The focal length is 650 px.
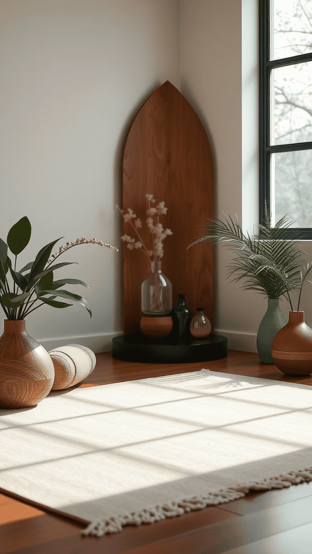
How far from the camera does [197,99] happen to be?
486 cm

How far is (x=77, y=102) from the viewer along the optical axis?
14.3 ft

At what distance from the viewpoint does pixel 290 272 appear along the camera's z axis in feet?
13.9

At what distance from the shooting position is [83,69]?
439 cm

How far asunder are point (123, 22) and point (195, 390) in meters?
2.79

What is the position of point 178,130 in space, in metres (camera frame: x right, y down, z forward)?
(0.17, -1.08, 4.77)

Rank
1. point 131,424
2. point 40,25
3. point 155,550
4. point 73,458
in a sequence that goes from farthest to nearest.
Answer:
1. point 40,25
2. point 131,424
3. point 73,458
4. point 155,550

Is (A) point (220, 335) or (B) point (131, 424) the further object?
(A) point (220, 335)

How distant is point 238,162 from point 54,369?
2.20 metres

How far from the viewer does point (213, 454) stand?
2.12 meters

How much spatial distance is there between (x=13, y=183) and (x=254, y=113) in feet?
5.90

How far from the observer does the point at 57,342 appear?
429 centimetres

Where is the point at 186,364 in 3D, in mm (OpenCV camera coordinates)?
(187, 546, 4016)

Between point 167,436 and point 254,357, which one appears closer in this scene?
point 167,436

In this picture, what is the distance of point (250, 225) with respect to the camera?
4.66 meters

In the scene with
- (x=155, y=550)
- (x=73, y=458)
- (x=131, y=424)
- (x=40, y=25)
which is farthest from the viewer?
(x=40, y=25)

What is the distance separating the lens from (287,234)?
4.42 meters

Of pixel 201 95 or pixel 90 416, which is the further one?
pixel 201 95

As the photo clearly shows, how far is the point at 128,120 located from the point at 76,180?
2.09ft

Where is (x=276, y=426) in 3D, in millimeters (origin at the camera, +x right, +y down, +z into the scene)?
(461, 573, 2475)

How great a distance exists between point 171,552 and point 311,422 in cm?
123

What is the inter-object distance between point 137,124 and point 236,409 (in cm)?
251

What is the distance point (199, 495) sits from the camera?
1.75m
